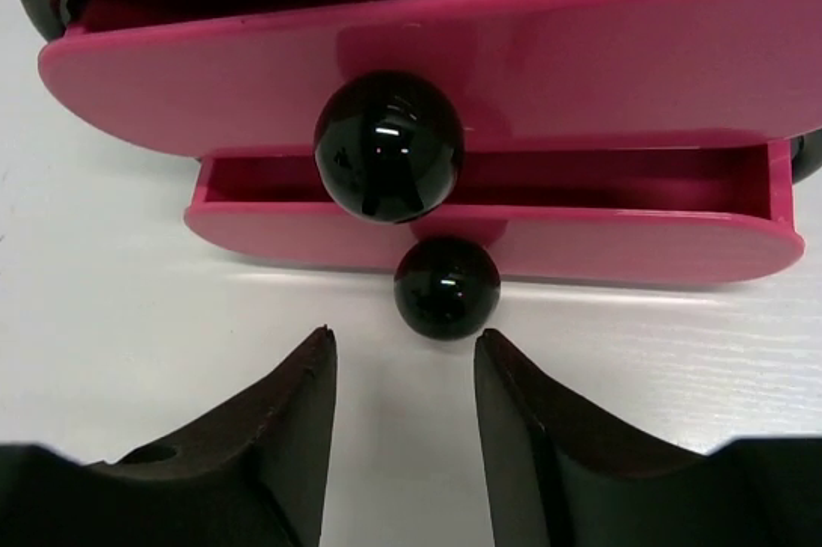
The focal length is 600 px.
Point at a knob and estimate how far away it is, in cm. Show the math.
Position in the image: (391, 130)
Endpoints: (389, 73), (389, 222)
Apparent size = 222 - 73 = 149 px
Physical size ~ 2.8 cm
Distance from the camera = focal length * physical size / apparent size = 600 * 2.8 / 149 = 11.3 cm
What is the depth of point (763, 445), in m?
0.04
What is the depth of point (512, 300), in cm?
19.7
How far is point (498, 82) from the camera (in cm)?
11.5
